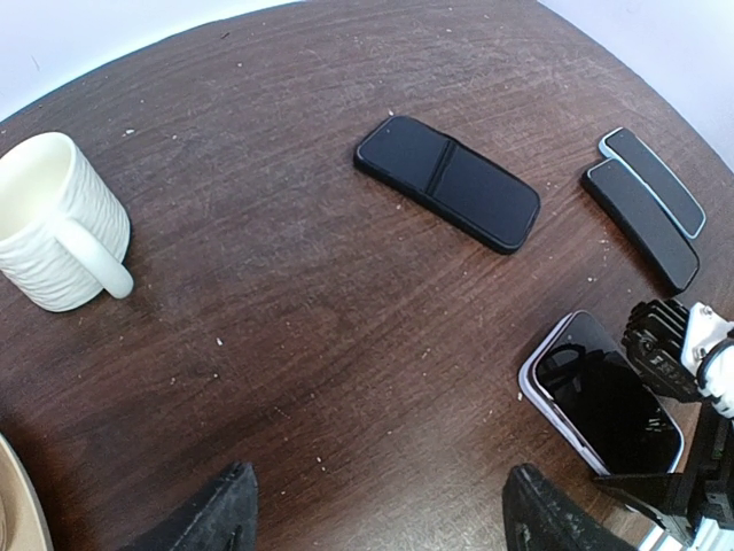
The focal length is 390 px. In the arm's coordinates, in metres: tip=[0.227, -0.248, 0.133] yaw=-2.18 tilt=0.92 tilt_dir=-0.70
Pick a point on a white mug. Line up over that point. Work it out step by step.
White mug: at (64, 226)
Spot straight below the gripper: (354, 481)
Gap right in the picture ≈ -0.174 m
Gap up in the picture ≈ 0.109 m
Picture right, in the arm's axes = (cos(yaw), sin(yaw)) = (cos(-2.18), sin(-2.18)) = (-0.572, -0.820)
Picture up, in the arm's axes = (-sin(yaw), cos(yaw)) = (0.820, -0.572)
Move = gap right * picture right + gap up * picture up = -0.174 * (-0.572, -0.820) + 0.109 * (0.820, -0.572) = (0.189, 0.080) m
Target = tip + move = (0.227, -0.248) + (0.189, 0.080) = (0.416, -0.168) m
Distance to move = sqrt(0.189^2 + 0.080^2) = 0.205 m
Lined up before the move (within 0.02 m)? 0.205 >= 0.02, so no
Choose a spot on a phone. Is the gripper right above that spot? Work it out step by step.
Phone: at (408, 155)
Spot straight below the gripper: (354, 481)
Gap right in the picture ≈ 0.035 m
Gap up in the picture ≈ 0.237 m
Picture right, in the arm's axes = (cos(yaw), sin(yaw)) = (cos(-2.18), sin(-2.18)) = (-0.572, -0.820)
Picture up, in the arm's axes = (-sin(yaw), cos(yaw)) = (0.820, -0.572)
Move = gap right * picture right + gap up * picture up = 0.035 * (-0.572, -0.820) + 0.237 * (0.820, -0.572) = (0.174, -0.164) m
Target = tip + move = (0.227, -0.248) + (0.174, -0.164) = (0.401, -0.412) m
Distance to move = sqrt(0.174^2 + (-0.164)^2) = 0.239 m
Lined up (within 0.02 m)? 0.239 >= 0.02, so no
